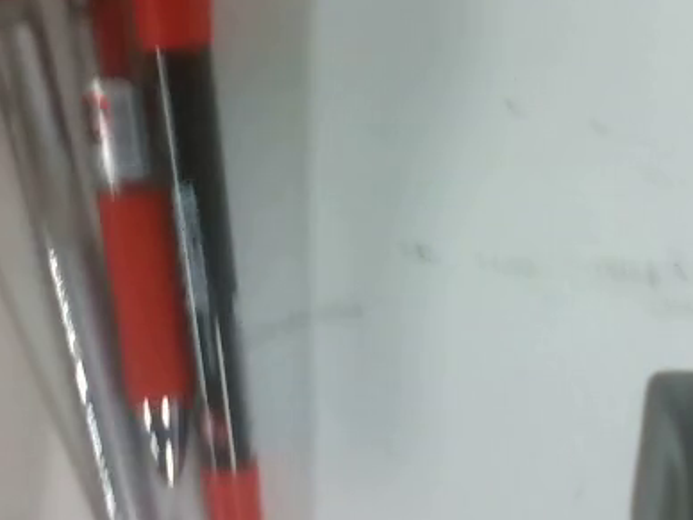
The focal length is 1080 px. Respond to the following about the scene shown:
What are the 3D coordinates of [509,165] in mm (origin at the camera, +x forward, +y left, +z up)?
(197, -30, 17)

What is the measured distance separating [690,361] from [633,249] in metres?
0.024

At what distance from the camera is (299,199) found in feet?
0.646

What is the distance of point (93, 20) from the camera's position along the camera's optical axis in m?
0.172

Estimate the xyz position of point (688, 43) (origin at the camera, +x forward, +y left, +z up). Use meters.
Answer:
(0.192, -0.061, 0.038)

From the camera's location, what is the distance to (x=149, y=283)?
0.179 meters

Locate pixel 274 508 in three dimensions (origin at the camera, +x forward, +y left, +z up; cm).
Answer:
(21.0, 1.4, -4.8)

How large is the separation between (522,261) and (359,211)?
3.2 cm

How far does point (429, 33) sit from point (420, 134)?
1.8 cm

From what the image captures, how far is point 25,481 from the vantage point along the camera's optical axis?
200 millimetres

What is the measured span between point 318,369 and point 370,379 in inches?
0.40

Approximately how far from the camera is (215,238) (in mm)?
181

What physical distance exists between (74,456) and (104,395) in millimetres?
15

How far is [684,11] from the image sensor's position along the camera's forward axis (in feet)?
0.625

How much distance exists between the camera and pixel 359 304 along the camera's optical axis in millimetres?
203

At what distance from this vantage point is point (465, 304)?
202 mm

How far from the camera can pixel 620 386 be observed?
0.204 metres

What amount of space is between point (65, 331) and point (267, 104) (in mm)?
54
